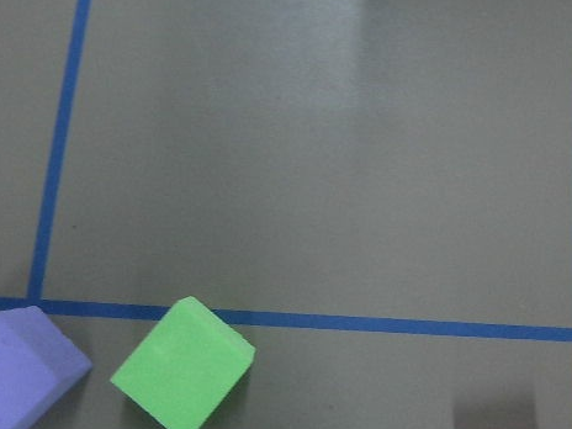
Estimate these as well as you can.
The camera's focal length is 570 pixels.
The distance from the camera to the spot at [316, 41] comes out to 424 millimeters.
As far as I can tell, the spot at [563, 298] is 410 millimeters from the camera.
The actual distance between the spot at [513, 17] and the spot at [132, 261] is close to 340 millimeters.
